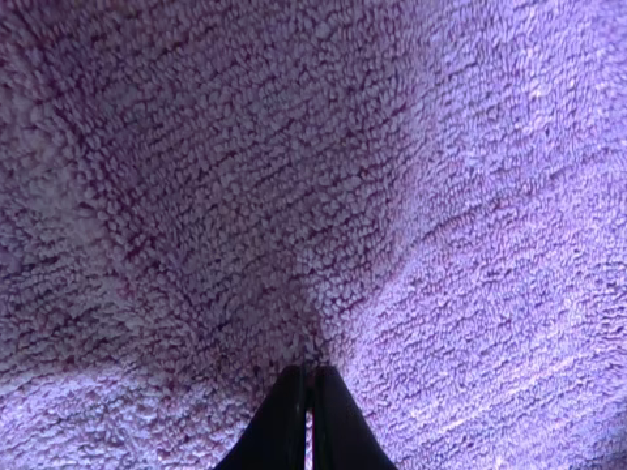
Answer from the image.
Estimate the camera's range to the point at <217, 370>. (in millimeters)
about 92 millimeters
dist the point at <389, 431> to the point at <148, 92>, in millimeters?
about 95 millimeters
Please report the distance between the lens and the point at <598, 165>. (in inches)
about 4.2 inches
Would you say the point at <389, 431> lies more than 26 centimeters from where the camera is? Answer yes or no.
no
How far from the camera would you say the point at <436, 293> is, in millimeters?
about 101 millimeters
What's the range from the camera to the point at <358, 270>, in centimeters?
about 9.2 centimeters
